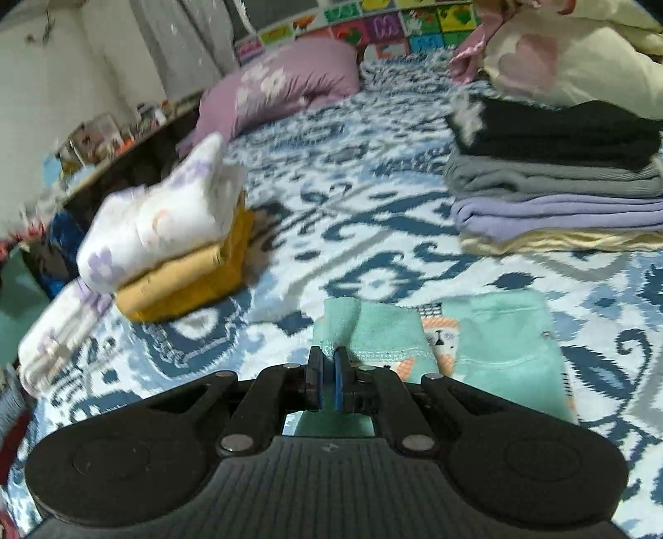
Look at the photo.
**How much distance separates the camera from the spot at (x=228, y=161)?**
Roughly 32.6 in

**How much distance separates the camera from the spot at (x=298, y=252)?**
Roughly 14.1 in

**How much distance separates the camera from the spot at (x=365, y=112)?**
Roughly 29.0 in

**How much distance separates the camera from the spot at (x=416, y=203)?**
Roughly 13.8 in

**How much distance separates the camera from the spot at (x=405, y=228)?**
Roughly 12.7 in

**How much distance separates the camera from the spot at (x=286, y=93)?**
Roughly 35.0 in

